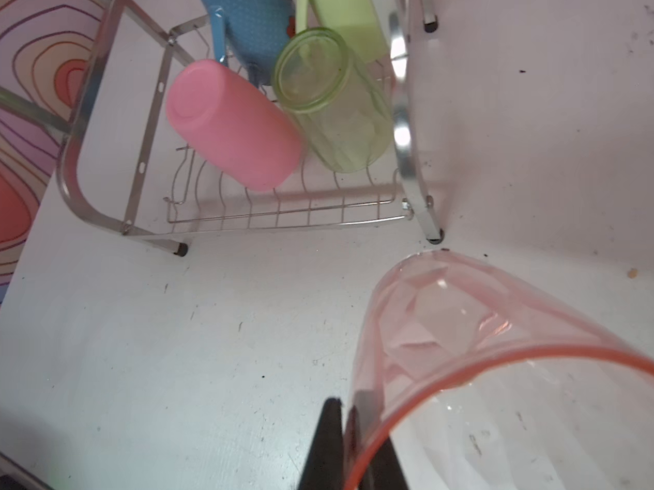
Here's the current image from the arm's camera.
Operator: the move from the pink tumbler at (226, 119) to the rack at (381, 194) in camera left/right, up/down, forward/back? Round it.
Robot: right by 0.13 metres, down by 0.05 metres, forward by 0.09 metres
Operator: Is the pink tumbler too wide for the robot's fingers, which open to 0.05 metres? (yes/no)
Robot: yes
